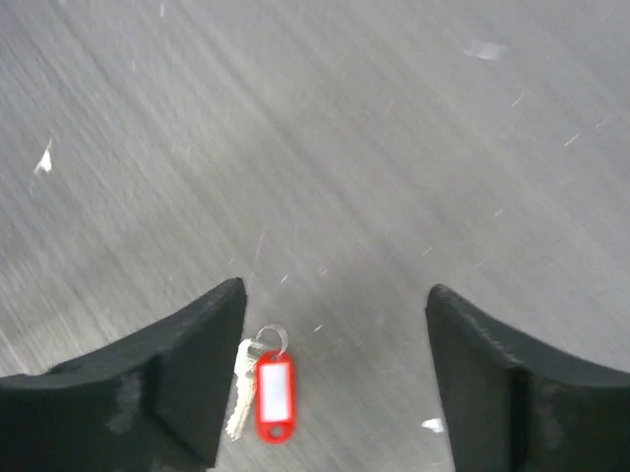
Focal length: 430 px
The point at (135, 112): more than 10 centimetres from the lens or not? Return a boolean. True
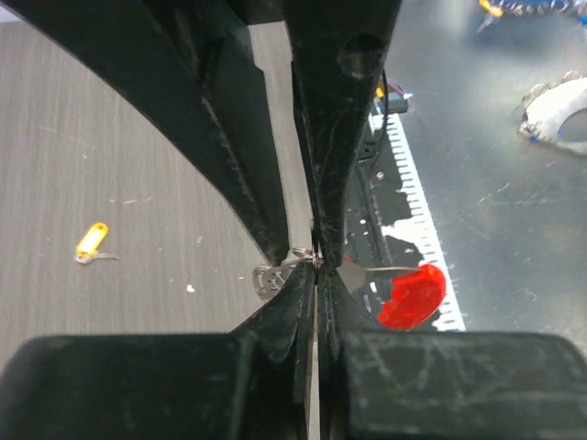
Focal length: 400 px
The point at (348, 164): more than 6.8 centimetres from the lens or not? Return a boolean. True
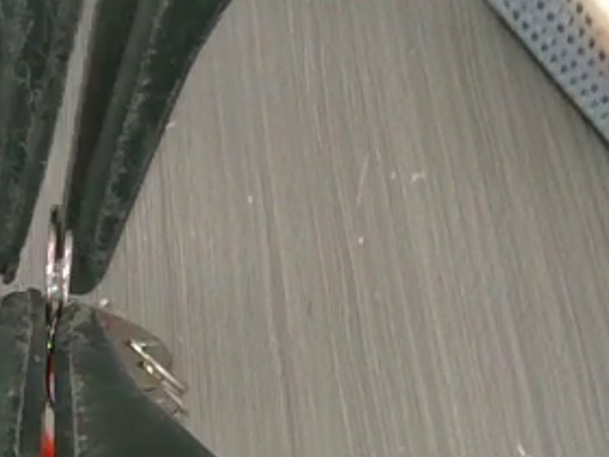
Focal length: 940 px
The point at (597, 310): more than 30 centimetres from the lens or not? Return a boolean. True
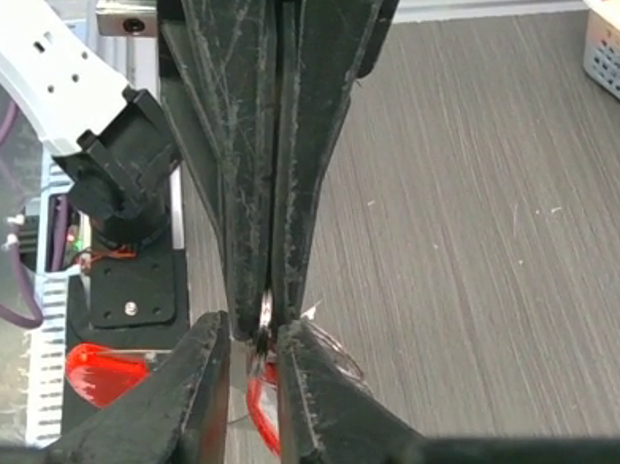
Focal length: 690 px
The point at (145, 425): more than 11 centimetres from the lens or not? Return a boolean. False
